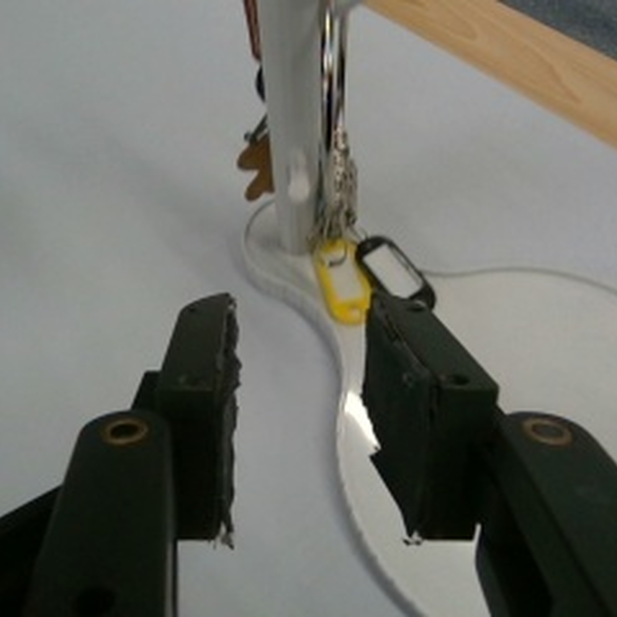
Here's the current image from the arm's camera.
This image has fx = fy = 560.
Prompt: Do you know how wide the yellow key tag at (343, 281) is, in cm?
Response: Something like 2.1 centimetres.

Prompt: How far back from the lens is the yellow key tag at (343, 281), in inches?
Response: Around 10.7 inches.

